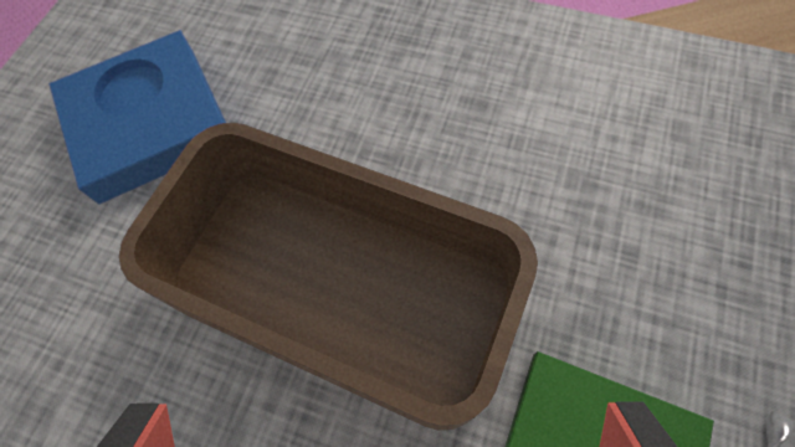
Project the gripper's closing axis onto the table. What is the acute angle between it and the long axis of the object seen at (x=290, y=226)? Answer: 24°
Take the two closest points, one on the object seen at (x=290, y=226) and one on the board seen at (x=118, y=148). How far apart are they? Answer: 17 millimeters
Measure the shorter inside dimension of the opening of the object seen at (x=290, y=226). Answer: 56 millimeters
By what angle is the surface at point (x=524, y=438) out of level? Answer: 0°
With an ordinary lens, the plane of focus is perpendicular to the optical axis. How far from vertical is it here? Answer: 65°
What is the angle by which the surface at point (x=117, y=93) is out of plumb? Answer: 90°
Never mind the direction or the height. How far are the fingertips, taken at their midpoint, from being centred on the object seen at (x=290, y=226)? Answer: 56 millimeters
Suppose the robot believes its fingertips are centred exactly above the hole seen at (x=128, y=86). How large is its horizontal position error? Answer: 181 millimeters
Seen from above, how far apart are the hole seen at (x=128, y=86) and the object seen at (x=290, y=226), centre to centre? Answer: 128 millimeters
